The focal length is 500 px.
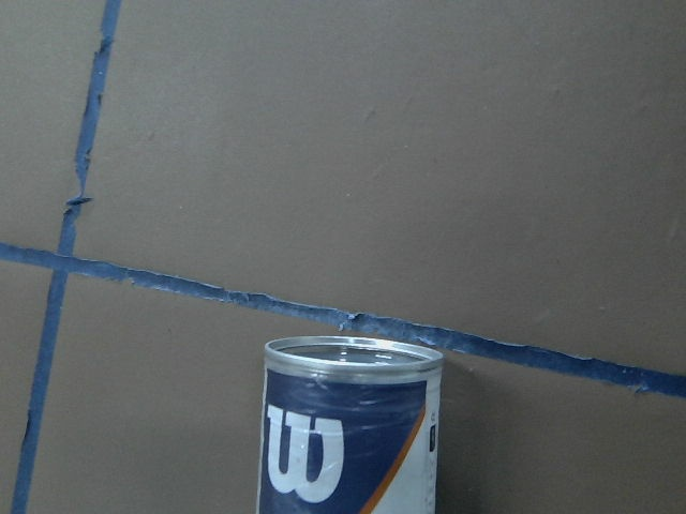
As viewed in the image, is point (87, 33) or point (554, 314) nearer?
point (554, 314)

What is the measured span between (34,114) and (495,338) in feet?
0.950

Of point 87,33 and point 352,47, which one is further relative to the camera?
point 87,33

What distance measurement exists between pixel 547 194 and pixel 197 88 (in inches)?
7.57

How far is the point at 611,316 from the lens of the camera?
22.9 centimetres

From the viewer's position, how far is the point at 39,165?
292mm

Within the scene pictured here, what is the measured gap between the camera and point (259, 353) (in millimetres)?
260

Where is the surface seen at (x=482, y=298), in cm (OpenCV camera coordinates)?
(6.7, 1.8, 24.1)

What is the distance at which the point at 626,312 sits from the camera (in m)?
0.228

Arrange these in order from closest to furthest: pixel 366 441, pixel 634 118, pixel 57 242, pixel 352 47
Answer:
pixel 366 441, pixel 634 118, pixel 352 47, pixel 57 242

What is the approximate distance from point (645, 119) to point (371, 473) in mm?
200

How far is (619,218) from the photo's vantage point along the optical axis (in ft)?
0.758

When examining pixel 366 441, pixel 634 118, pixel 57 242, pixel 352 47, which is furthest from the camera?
pixel 57 242

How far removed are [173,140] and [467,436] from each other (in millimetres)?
219

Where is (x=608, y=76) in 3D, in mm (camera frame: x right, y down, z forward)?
(125, -87, 235)

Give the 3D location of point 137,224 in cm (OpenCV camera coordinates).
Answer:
(-11.5, -2.0, 27.8)

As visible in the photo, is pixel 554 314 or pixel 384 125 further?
pixel 384 125

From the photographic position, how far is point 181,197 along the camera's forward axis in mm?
274

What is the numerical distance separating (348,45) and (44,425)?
0.270 m

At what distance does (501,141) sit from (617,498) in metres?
0.173

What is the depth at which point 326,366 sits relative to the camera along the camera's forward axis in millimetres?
186

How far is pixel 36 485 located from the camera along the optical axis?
0.281 meters

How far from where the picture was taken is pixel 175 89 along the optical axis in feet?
0.912
